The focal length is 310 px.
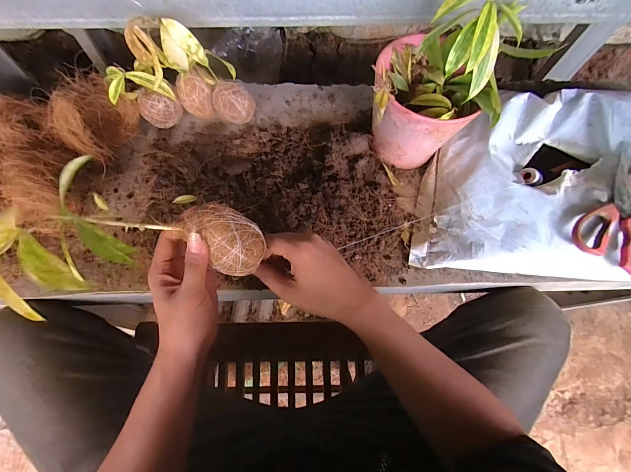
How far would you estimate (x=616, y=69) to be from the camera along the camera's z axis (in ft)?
3.156

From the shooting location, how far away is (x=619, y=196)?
18.08 inches

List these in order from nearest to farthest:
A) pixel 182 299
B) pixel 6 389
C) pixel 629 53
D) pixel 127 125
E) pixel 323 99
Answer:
1. pixel 182 299
2. pixel 6 389
3. pixel 127 125
4. pixel 323 99
5. pixel 629 53

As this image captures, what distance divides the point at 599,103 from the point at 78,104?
81.3 cm

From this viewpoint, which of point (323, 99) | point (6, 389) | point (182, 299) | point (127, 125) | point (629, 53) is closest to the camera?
point (182, 299)

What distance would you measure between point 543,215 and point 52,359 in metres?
0.685

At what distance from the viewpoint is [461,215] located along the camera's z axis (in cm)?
47.1

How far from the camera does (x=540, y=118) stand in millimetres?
524

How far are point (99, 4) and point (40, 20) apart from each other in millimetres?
87

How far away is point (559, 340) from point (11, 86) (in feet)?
3.129

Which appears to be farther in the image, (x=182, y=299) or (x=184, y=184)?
(x=184, y=184)

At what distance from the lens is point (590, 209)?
0.451 metres

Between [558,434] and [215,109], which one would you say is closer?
[215,109]

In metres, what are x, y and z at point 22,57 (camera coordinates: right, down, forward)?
(-0.903, -0.550, 0.907)

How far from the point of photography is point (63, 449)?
0.365 metres

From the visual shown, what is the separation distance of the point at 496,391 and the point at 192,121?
633mm

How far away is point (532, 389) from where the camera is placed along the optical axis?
0.451 metres

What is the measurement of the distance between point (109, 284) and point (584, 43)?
1.127 metres

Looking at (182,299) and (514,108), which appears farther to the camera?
(514,108)

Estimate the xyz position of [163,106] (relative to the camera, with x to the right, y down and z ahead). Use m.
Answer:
(-0.244, -0.207, 0.485)

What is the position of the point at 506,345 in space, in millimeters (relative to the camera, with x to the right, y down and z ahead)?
(269, 155, 465)

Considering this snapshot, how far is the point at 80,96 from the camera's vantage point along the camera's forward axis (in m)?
0.435

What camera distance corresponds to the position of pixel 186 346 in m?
0.298
